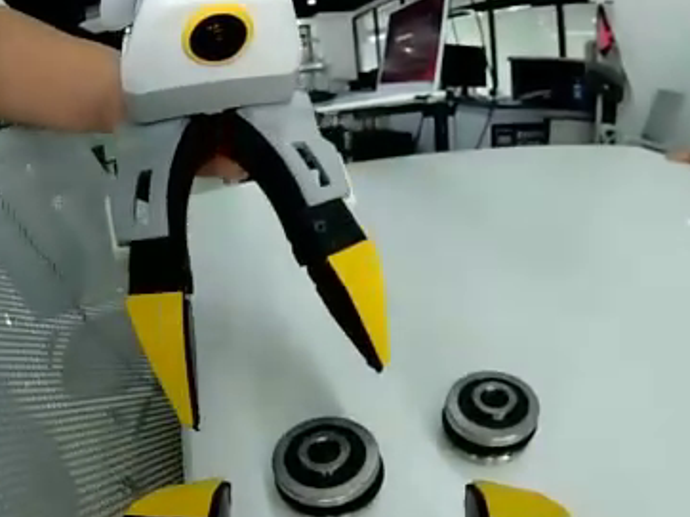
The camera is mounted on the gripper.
Question: Which has the larger distance to the camera, the point at (563, 172) or the point at (685, 388)? Tell me briefly.
Answer: The farther one is the point at (563, 172).

Question: Is it the case that the point at (248, 474) is closer to the camera than the point at (342, 56)? Write 1 for yes and 0 for no.
Answer: 1

Question: What depth would a depth sensor at the camera report for the point at (403, 384)? (Unit: millimetres) Tell me briefly.
Answer: It's roughly 197mm from the lens.

